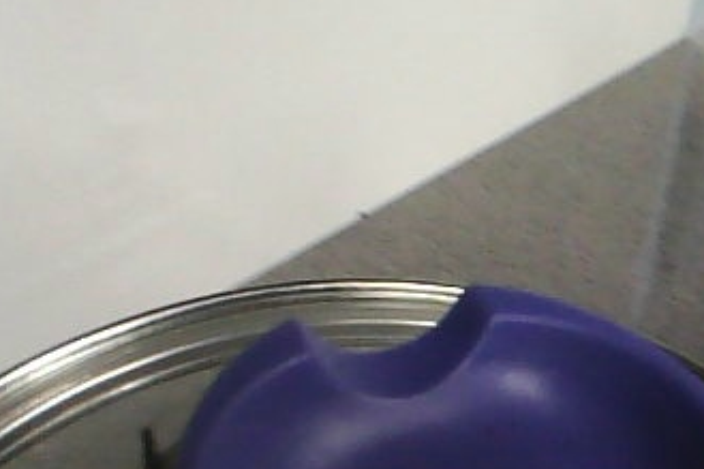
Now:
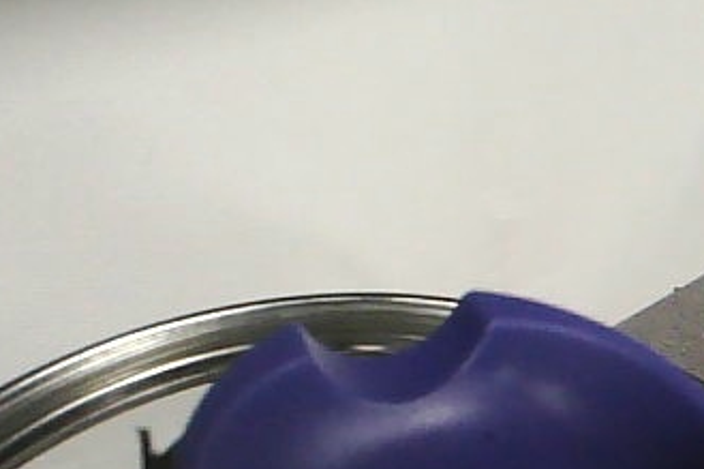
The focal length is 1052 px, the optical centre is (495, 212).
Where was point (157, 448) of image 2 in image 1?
on the gripper
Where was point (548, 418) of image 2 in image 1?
moved
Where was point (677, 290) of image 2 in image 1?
[363, 216]
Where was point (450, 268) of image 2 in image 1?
[50, 193]
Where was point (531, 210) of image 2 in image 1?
[167, 120]
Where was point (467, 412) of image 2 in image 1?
moved
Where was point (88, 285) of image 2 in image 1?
out of view
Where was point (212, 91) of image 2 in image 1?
out of view
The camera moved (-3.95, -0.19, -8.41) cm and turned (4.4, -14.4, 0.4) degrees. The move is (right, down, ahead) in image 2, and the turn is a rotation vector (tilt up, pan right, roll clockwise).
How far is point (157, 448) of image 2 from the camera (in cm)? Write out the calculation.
Match in image 1: it moves with the camera, so can't triangulate
Depth ≈ 9.9 cm
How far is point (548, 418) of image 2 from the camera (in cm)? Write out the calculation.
Match in image 1: it moved, so can't triangulate
Depth ≈ 11.0 cm
